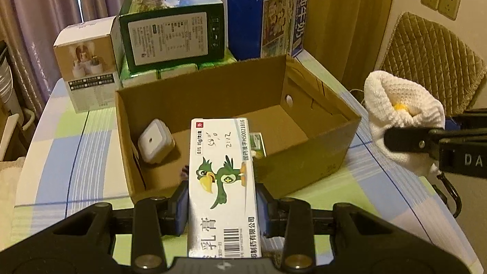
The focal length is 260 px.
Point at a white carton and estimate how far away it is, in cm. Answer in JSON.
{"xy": [223, 229], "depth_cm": 12.9}
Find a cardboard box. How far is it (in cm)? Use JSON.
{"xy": [88, 49], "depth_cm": 46.1}
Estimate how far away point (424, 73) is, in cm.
70.4
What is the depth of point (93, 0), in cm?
118.4
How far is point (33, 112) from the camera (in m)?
1.411
